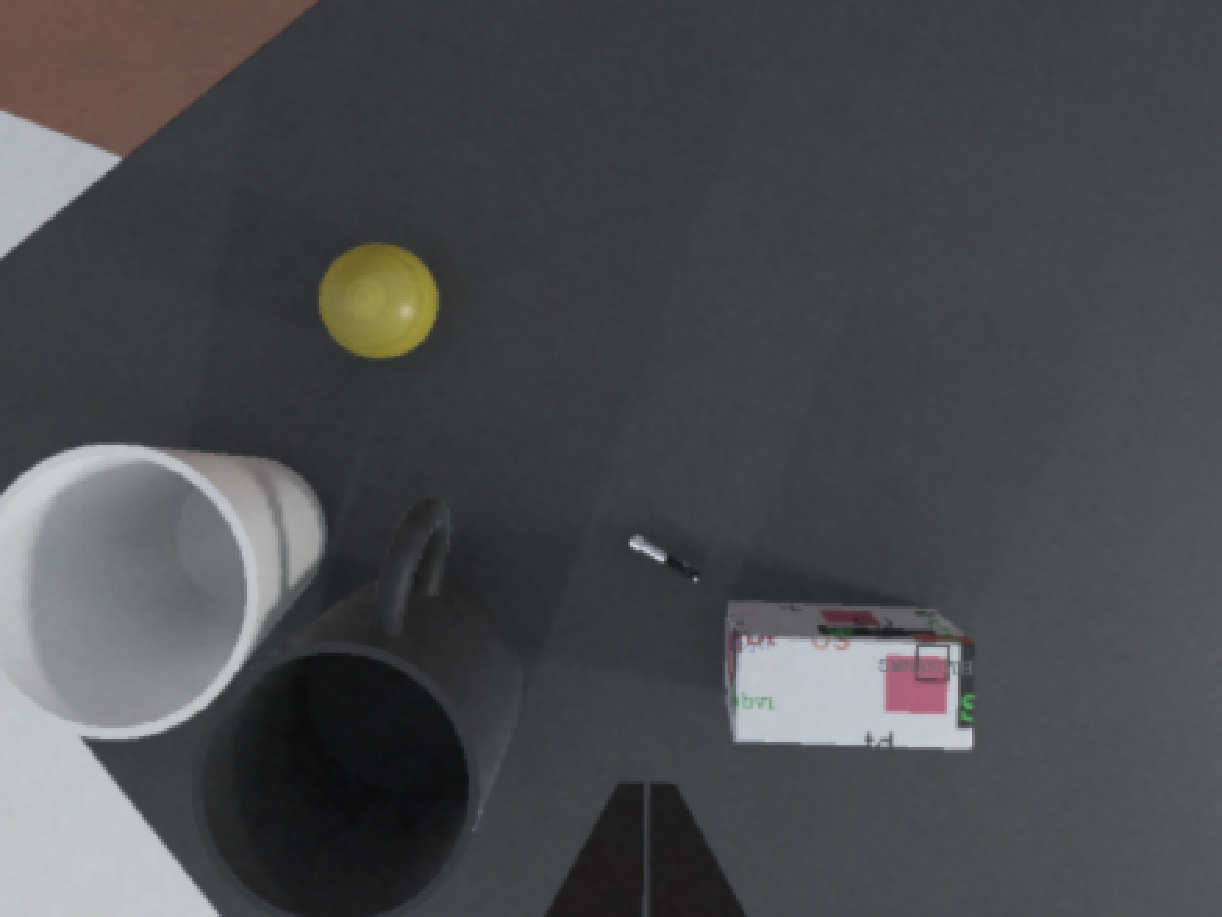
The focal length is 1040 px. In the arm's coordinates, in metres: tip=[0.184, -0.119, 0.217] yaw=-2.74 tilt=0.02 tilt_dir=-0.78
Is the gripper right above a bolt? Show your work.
Bolt: at (662, 557)
Going straight down, the gripper lands at: (652, 527)
Error right in the picture ≈ 0.004 m
Error up in the picture ≈ -0.010 m
Picture right, in the arm's axes = (cos(yaw), sin(yaw)) = (cos(-2.74), sin(-2.74)) = (-0.920, -0.391)
Picture up, in the arm's axes = (-sin(yaw), cos(yaw)) = (0.391, -0.920)
Move = error right * picture right + error up * picture up = 0.004 * (-0.920, -0.391) + (-0.010) * (0.391, -0.920) = (-0.008, 0.008) m
New position = tip + move = (0.184, -0.119) + (-0.008, 0.008) = (0.176, -0.111) m
Length of the move = sqrt((-0.008)^2 + 0.008^2) = 0.011 m
Lined up (within 0.02 m)? 0.011 < 0.02, so yes
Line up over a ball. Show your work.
Ball: at (379, 301)
Going straight down, the gripper lands at: (652, 527)
Error right in the picture ≈ -0.089 m
Error up in the picture ≈ 0.079 m
Picture right, in the arm's axes = (cos(yaw), sin(yaw)) = (cos(-2.74), sin(-2.74)) = (-0.920, -0.391)
Picture up, in the arm's axes = (-sin(yaw), cos(yaw)) = (0.391, -0.920)
Move = error right * picture right + error up * picture up = -0.089 * (-0.920, -0.391) + 0.079 * (0.391, -0.920) = (0.113, -0.038) m
New position = tip + move = (0.184, -0.119) + (0.113, -0.038) = (0.297, -0.157) m
Length of the move = sqrt(0.113^2 + (-0.038)^2) = 0.119 m
Lined up to begin with (within 0.02 m)? 0.119 >= 0.02, so no
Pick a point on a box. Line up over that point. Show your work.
Box: at (848, 676)
Going straight down, the gripper lands at: (652, 527)
Error right in the picture ≈ 0.063 m
Error up in the picture ≈ -0.040 m
Picture right, in the arm's axes = (cos(yaw), sin(yaw)) = (cos(-2.74), sin(-2.74)) = (-0.920, -0.391)
Picture up, in the arm's axes = (-sin(yaw), cos(yaw)) = (0.391, -0.920)
Move = error right * picture right + error up * picture up = 0.063 * (-0.920, -0.391) + (-0.040) * (0.391, -0.920) = (-0.074, 0.012) m
New position = tip + move = (0.184, -0.119) + (-0.074, 0.012) = (0.110, -0.107) m
Length of the move = sqrt((-0.074)^2 + 0.012^2) = 0.075 m
Lined up to begin with (within 0.02 m)? 0.075 >= 0.02, so no
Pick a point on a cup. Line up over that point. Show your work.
Cup: at (137, 582)
Going straight down, the gripper lands at: (652, 527)
Error right in the picture ≈ -0.174 m
Error up in the picture ≈ -0.015 m
Picture right, in the arm's axes = (cos(yaw), sin(yaw)) = (cos(-2.74), sin(-2.74)) = (-0.920, -0.391)
Picture up, in the arm's axes = (-sin(yaw), cos(yaw)) = (0.391, -0.920)
Move = error right * picture right + error up * picture up = -0.174 * (-0.920, -0.391) + (-0.015) * (0.391, -0.920) = (0.154, 0.082) m
New position = tip + move = (0.184, -0.119) + (0.154, 0.082) = (0.338, -0.037) m
Length of the move = sqrt(0.154^2 + 0.082^2) = 0.174 m
Lined up to begin with (within 0.02 m)? 0.174 >= 0.02, so no
